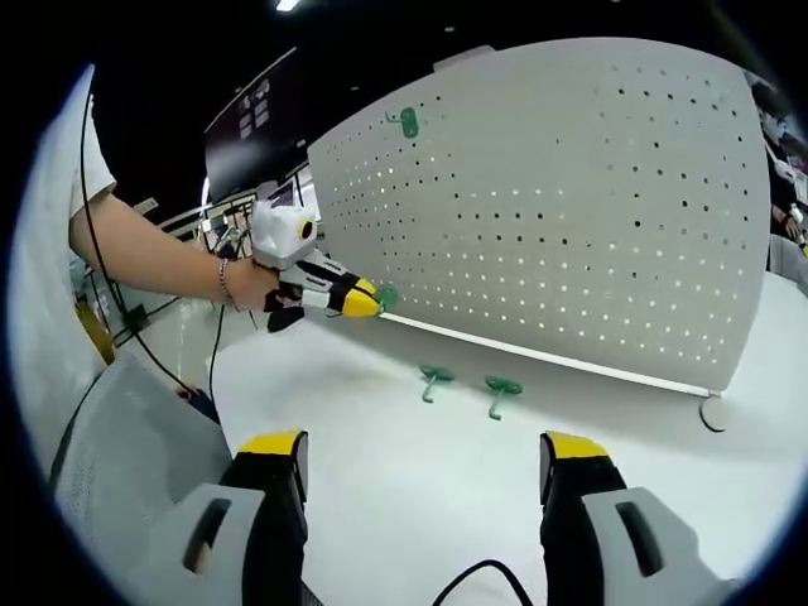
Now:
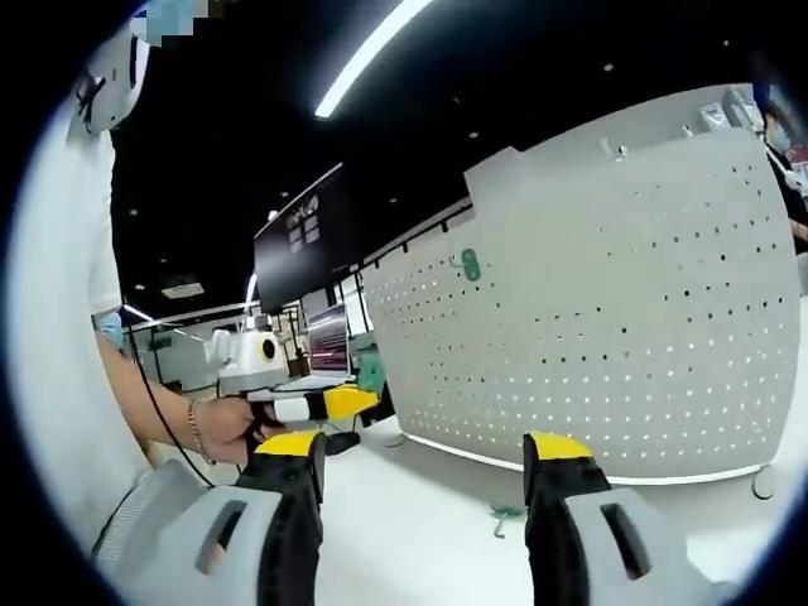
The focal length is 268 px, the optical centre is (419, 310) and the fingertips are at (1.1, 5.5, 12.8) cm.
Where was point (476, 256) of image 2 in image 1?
[415, 115]
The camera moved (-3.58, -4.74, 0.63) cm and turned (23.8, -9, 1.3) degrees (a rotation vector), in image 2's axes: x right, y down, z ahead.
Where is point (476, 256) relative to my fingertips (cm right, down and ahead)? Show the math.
Same point in image 1: (415, 115)
Lens distortion: too large to triangulate
Estimated depth ≈ 34.4 cm
Right of the camera ≈ 7.5 cm
Down from the camera ≈ -7.2 cm
From the fingertips = (right, down, depth) - fingertips = (7.5, -7.2, 34.4) - (1.1, 5.5, 12.8) = (6.4, -12.7, 21.6) cm
Between the fingers? no
